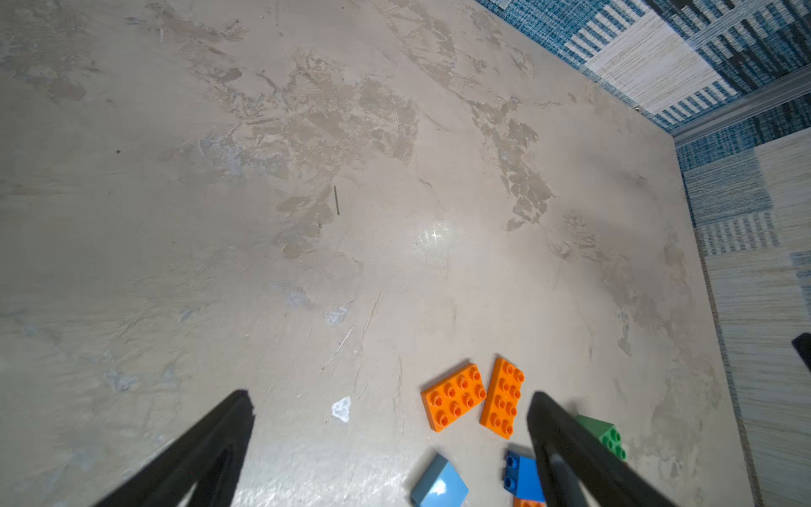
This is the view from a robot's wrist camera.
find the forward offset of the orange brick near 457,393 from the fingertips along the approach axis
113 mm
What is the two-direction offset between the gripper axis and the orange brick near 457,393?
60 mm right, 143 mm down
